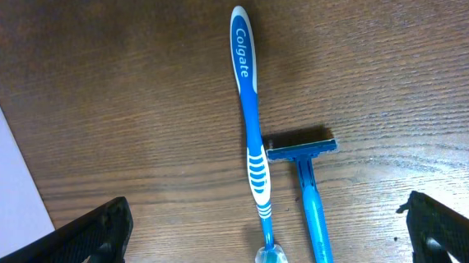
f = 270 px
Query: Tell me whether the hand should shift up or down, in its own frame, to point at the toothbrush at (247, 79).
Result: Up
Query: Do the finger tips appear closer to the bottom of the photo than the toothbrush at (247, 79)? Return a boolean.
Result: True
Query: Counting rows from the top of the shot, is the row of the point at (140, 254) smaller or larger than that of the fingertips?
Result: Larger
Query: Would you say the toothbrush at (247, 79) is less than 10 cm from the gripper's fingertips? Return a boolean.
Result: True
